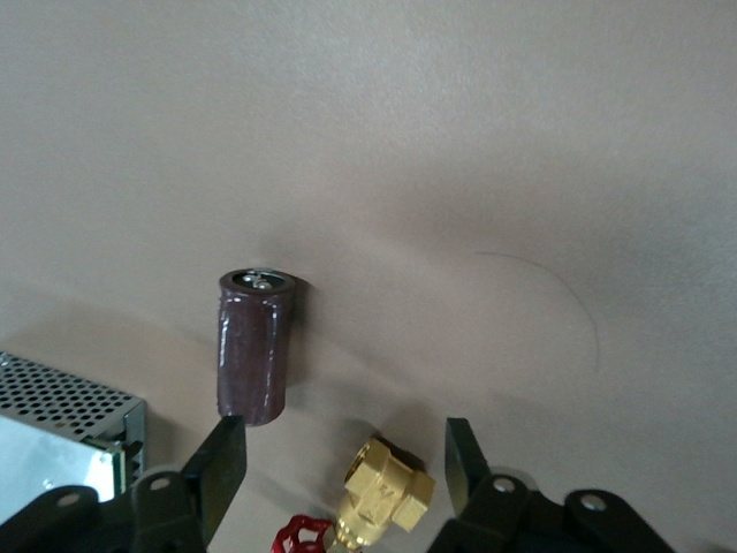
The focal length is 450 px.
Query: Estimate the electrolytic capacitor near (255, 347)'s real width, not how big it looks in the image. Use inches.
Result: About 1.1 in.
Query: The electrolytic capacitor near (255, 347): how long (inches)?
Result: About 2.6 in.
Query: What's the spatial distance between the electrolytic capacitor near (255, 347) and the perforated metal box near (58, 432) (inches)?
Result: About 4.2 in.
